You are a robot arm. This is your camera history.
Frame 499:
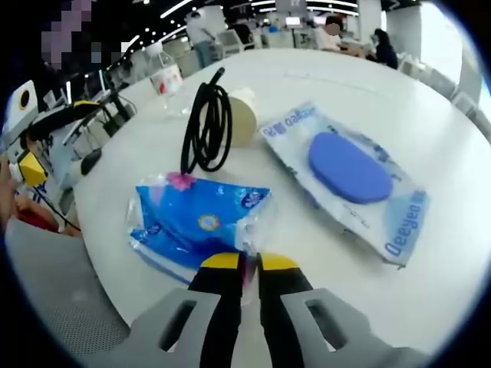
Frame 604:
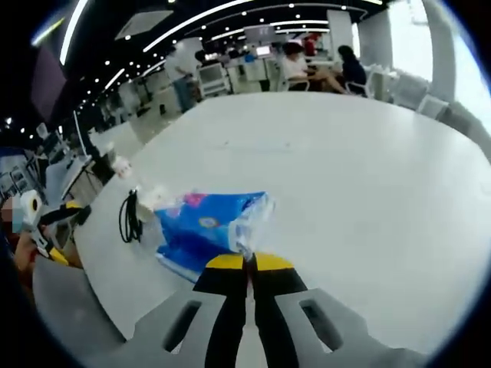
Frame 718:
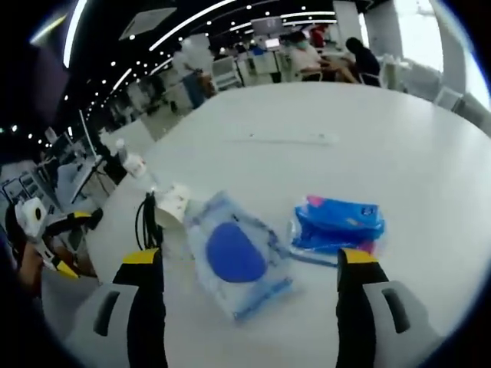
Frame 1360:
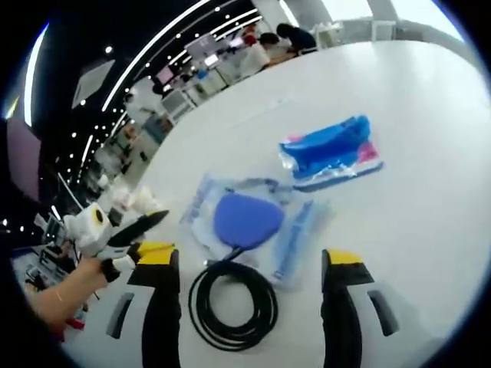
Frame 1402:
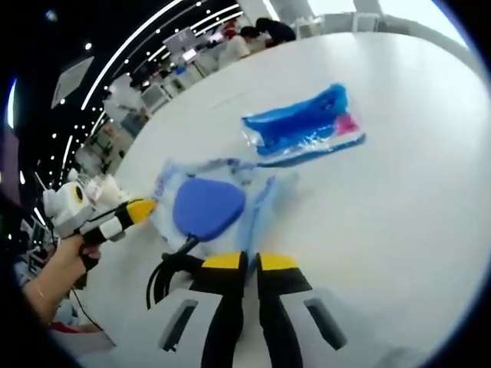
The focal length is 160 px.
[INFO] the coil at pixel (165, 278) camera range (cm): 12.7
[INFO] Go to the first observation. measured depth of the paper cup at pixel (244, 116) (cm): 17.4
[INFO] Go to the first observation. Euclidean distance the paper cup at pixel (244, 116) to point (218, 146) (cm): 5.0
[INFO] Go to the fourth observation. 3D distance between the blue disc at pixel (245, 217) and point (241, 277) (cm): 7.9
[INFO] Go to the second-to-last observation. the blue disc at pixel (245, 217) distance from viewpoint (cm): 20.8
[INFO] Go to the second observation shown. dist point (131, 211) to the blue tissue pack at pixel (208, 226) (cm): 25.0
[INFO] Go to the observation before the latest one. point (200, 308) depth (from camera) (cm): 14.7
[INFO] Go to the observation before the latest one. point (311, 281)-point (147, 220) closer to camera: point (311, 281)
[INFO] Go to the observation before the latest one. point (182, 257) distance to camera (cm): 23.2
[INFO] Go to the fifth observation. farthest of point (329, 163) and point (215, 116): point (215, 116)
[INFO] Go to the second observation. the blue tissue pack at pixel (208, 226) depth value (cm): 11.4
